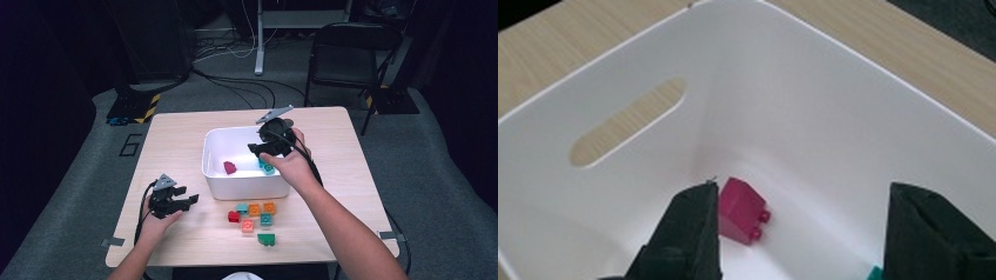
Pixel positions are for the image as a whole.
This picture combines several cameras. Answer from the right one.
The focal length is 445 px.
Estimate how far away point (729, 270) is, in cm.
31.4
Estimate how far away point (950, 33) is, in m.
1.435
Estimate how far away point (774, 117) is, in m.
0.307
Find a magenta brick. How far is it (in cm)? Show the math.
Location: (743, 211)
Opposite edges: (744, 182), (744, 244)
Size in pixels = 244 - 182 = 62 px
Real size ≈ 4.4 cm
Depth = focal length * real size / size in pixels = 445 * 4.4 / 62 = 31.6 cm
